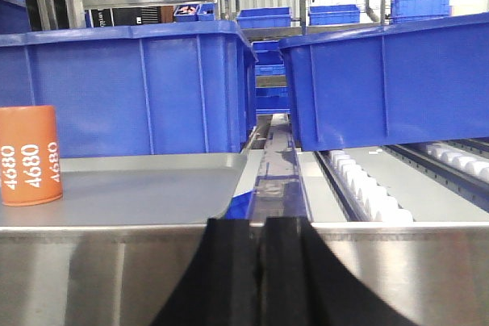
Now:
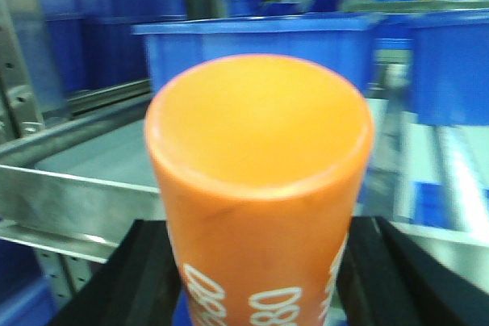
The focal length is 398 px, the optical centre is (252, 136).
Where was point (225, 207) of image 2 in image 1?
moved
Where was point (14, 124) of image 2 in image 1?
out of view
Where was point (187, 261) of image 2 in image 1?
moved
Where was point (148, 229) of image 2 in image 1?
on the gripper
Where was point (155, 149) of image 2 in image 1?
moved
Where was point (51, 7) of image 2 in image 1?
out of view
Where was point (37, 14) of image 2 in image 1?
out of view
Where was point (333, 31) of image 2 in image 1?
[197, 38]
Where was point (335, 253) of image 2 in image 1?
moved
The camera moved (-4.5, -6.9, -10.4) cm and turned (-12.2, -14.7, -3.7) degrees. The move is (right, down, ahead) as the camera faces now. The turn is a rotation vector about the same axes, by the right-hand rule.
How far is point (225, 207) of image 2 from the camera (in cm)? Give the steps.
Match in image 1: it moved, so can't triangulate
Depth by eye ≈ 7.2 cm
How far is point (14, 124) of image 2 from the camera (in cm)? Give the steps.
Match in image 1: out of view, so can't triangulate
Depth by eye ≈ 56.8 cm
